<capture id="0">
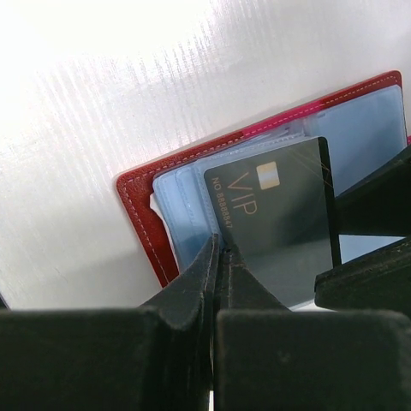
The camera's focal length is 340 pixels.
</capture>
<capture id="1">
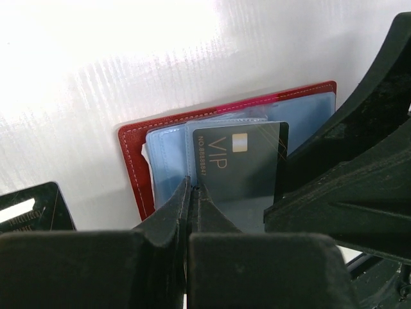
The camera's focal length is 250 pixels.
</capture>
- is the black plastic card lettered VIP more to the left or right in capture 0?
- Right
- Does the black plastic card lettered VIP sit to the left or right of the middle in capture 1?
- Left
